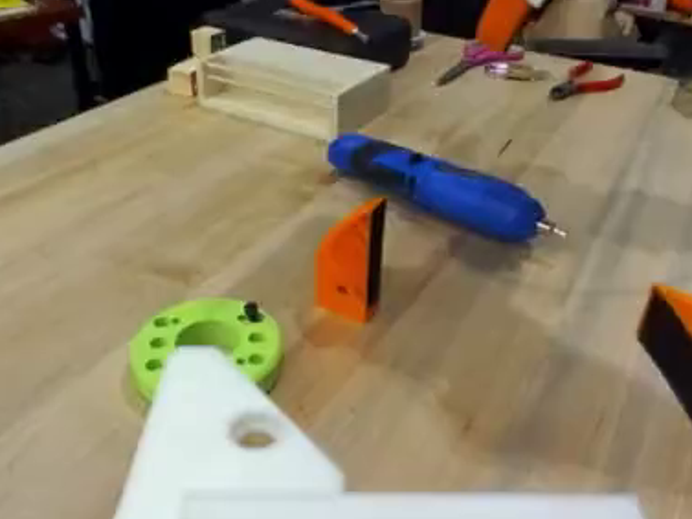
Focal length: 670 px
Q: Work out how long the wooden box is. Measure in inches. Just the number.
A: 8.3
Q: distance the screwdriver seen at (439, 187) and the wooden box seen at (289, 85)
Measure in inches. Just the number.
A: 9.5
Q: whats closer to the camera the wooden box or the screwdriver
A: screwdriver
